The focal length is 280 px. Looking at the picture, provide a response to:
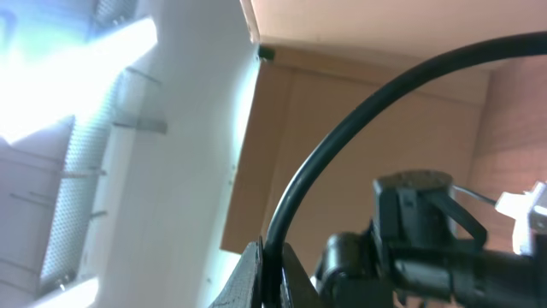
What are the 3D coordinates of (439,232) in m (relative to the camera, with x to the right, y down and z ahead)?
(0.154, 0.072, 0.250)

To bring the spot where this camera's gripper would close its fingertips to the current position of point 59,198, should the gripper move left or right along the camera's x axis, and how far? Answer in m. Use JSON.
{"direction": "left", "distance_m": 1.354}

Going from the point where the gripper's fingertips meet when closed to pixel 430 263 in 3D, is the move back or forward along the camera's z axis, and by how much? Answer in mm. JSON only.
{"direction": "forward", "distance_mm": 158}

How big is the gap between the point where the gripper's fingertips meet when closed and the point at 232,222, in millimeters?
941

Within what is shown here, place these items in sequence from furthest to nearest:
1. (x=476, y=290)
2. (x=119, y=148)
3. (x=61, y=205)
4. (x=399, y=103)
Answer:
(x=119, y=148)
(x=61, y=205)
(x=399, y=103)
(x=476, y=290)

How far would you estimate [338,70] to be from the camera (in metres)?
0.952

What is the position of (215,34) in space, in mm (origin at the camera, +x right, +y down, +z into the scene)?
(-483, -1047, 2435)

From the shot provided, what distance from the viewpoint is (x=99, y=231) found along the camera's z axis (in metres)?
2.267

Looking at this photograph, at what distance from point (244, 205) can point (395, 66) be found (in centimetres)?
70.3

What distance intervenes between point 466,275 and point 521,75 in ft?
2.462

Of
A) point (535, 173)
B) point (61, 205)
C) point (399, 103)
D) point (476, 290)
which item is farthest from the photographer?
point (61, 205)

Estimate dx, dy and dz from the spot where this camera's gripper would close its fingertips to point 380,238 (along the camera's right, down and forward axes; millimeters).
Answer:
(108, 48, 174)

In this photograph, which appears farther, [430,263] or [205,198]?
[205,198]

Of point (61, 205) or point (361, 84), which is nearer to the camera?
point (361, 84)

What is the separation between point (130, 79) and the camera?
7.395ft

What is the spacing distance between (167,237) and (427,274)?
2.464m

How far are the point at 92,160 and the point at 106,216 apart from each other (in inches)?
24.80

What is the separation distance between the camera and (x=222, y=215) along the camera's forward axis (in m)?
2.340

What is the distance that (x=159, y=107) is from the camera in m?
2.484

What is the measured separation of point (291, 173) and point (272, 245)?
2.938 ft

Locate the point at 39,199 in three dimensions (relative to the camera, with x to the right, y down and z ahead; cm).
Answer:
(-149.6, 29.9, 177.7)

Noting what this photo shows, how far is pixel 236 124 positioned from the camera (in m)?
2.373

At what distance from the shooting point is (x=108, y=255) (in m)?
2.440

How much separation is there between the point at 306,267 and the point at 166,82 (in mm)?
2141

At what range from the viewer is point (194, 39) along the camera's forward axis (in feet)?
8.080

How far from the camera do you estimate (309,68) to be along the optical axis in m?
0.975

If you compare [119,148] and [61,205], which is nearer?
[61,205]
